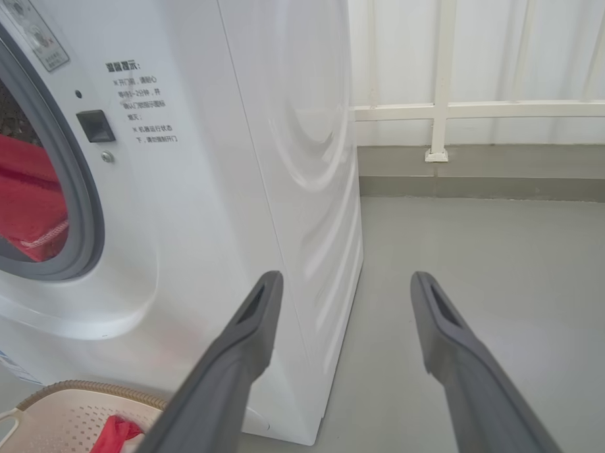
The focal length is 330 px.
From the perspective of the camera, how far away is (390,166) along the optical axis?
114.9cm

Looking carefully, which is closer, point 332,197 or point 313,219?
point 313,219

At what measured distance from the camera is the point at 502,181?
3.151 ft

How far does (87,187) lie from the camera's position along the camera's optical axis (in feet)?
0.986

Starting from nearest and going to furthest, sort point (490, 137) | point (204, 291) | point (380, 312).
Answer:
point (204, 291), point (380, 312), point (490, 137)

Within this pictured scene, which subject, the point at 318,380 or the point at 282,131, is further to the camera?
the point at 318,380

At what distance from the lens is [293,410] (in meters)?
0.394

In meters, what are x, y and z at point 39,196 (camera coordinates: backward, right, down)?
(-0.358, -0.271, -0.030)

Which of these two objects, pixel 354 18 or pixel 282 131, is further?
pixel 354 18

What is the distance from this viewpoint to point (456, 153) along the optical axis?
117.1 cm

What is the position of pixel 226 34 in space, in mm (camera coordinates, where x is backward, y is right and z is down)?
(-229, -49, -127)

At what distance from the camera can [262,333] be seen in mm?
85

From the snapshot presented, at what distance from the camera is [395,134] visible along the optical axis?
124.2cm

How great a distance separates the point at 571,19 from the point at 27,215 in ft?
4.309

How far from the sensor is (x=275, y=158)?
0.306 m

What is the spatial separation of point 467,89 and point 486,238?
549 mm

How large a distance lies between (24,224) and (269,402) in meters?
0.334

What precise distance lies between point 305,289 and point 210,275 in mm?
145

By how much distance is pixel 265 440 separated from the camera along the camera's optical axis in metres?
0.493

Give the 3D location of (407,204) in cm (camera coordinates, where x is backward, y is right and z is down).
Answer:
(-105.5, 35.1, -7.2)

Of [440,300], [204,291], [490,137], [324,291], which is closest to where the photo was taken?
[440,300]

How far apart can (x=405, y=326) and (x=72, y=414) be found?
1.942 ft

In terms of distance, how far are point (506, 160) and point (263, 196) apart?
108.1cm
